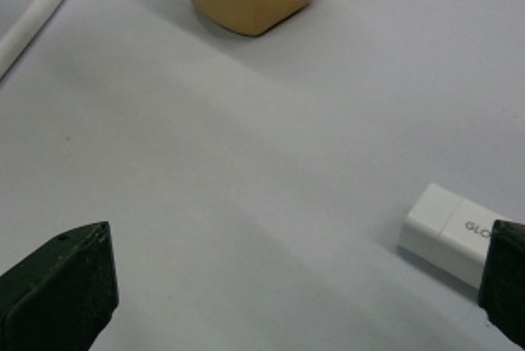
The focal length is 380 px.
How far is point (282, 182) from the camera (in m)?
0.161
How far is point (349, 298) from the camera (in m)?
0.132
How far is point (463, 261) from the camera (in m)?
0.118
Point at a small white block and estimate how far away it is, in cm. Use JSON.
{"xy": [449, 232], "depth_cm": 11.8}
